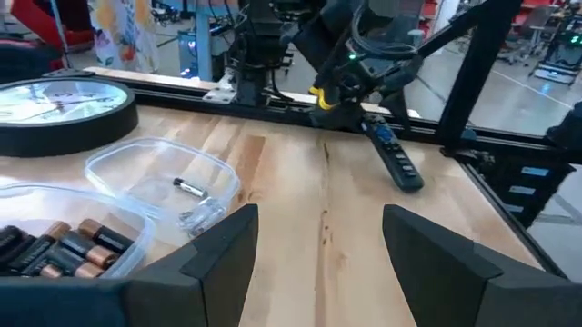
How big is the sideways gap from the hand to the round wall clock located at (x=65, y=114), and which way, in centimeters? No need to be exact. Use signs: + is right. -33
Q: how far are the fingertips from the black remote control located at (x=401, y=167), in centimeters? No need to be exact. 33
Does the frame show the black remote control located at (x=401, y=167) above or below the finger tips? above
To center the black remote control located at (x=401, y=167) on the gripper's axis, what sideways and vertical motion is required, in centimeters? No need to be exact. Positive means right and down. +14, +9
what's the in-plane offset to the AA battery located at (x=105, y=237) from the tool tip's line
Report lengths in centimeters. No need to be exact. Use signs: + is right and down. -17, +8
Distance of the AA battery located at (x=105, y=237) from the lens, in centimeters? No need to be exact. 24
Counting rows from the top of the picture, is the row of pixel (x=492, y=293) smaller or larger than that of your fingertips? larger
